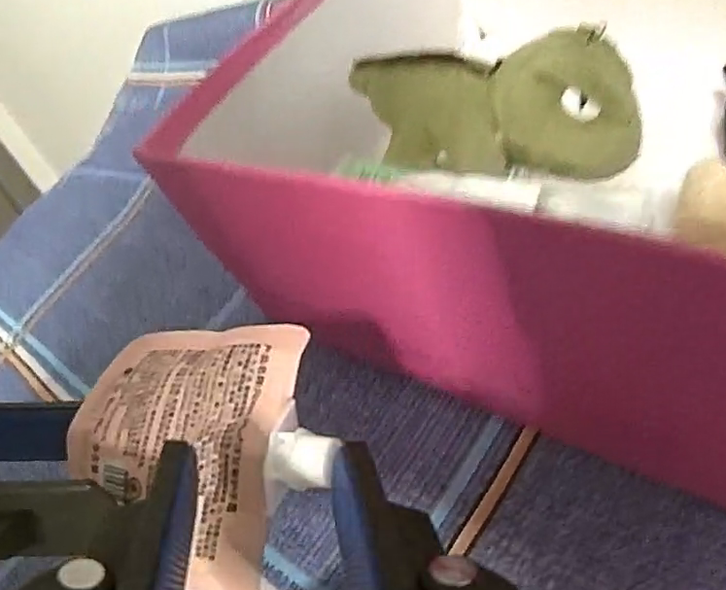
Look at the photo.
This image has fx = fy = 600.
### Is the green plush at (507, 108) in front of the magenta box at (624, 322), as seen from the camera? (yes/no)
no

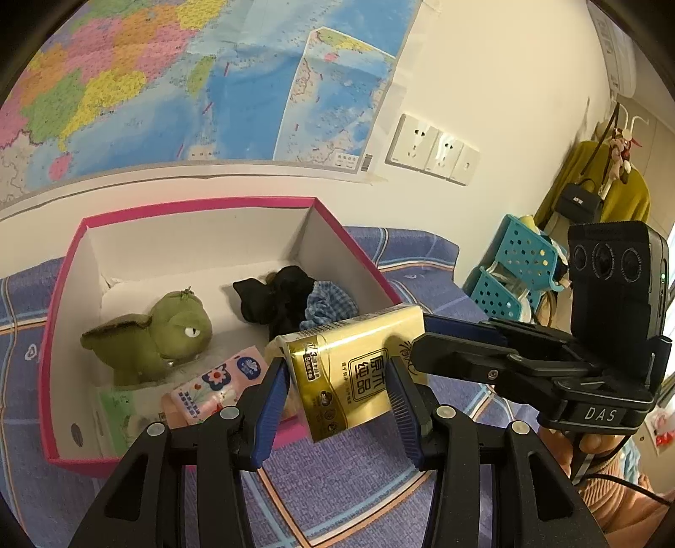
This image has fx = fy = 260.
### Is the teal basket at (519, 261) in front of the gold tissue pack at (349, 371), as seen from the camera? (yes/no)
no

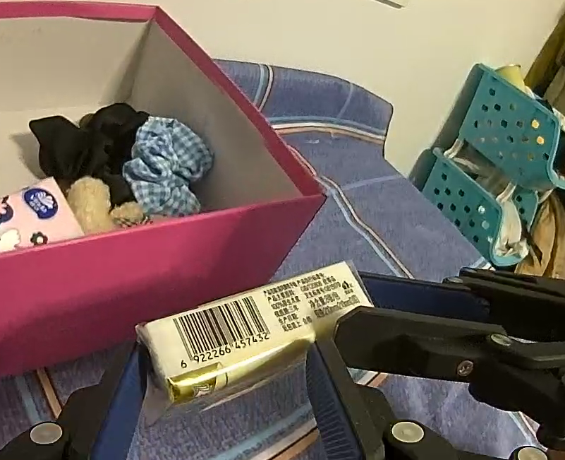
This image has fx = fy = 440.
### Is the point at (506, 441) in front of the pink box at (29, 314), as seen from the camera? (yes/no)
no

